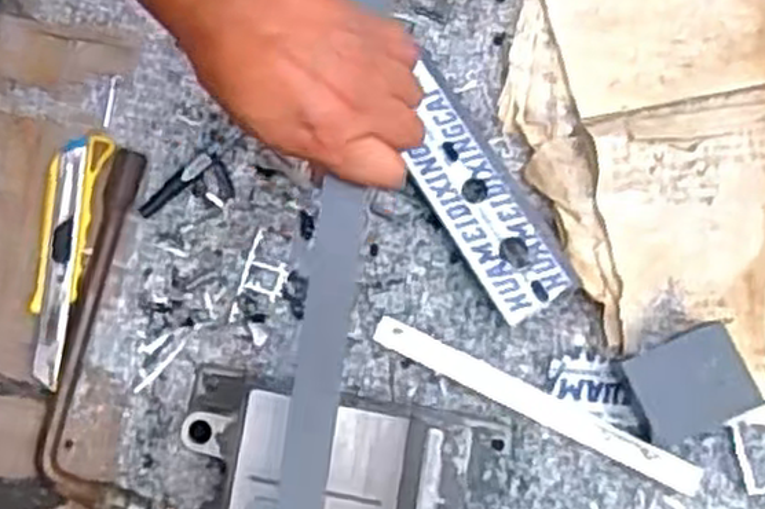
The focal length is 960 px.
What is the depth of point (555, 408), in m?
0.67
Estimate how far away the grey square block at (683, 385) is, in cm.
64.9
